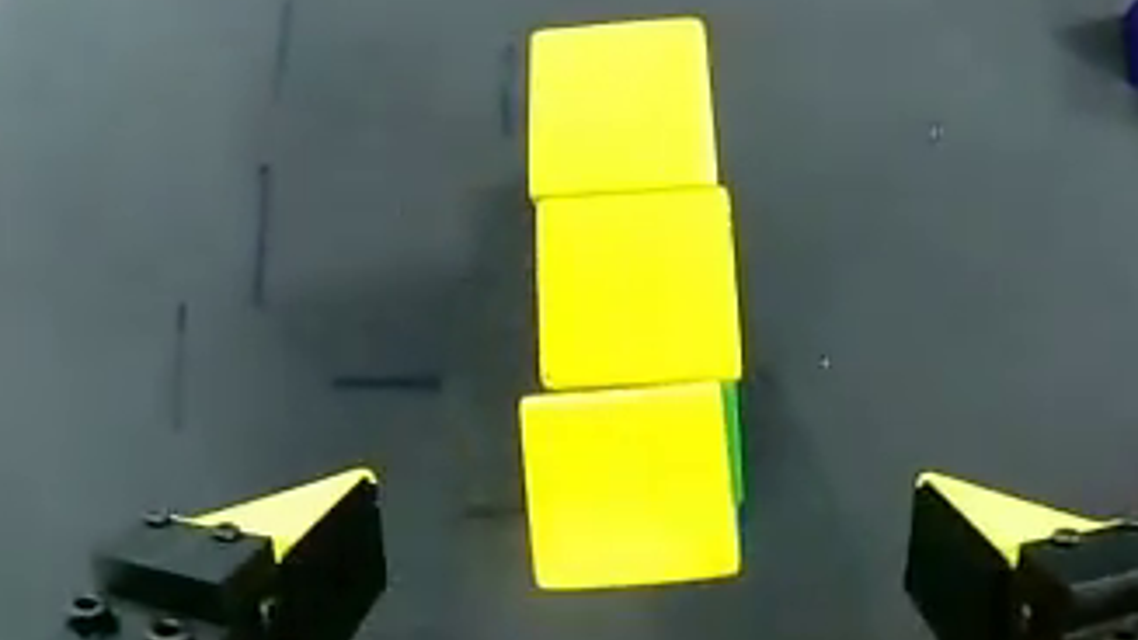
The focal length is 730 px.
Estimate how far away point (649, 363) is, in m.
0.11
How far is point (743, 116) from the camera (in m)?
0.21
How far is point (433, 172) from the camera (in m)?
0.22
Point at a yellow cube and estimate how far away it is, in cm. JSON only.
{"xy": [628, 471], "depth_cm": 10.6}
